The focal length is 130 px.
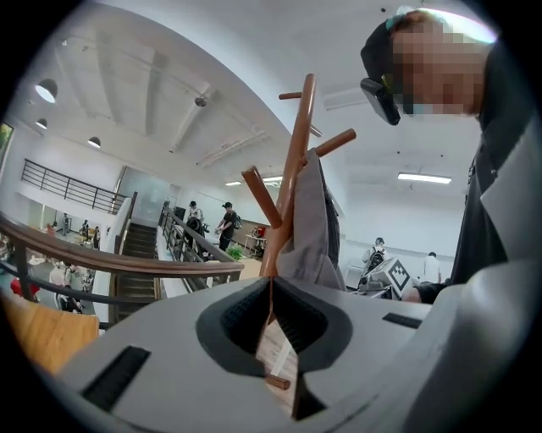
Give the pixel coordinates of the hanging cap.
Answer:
(314, 220)

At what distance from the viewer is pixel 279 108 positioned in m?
0.939

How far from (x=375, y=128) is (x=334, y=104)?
992mm

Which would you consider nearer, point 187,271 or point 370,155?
point 187,271

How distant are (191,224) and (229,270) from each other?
1516 millimetres

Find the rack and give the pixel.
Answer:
[291,169]

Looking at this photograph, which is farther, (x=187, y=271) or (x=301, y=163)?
(x=187, y=271)

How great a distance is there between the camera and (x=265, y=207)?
151 mm

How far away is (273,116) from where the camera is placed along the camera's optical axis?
0.900 meters

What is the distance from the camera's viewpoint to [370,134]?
6.373 ft

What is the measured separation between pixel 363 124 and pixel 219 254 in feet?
10.174

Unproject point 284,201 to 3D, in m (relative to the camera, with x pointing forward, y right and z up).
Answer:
(0.175, 0.018, 0.018)

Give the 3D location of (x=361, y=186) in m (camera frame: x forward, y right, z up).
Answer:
(3.579, 2.860, 0.906)

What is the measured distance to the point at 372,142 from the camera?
82.96 inches

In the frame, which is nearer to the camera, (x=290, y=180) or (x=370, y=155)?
(x=290, y=180)

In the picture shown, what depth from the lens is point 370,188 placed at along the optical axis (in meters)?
3.380

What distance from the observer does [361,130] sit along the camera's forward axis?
196.8 centimetres

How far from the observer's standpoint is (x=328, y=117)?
1.831 meters

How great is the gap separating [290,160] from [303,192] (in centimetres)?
6.9
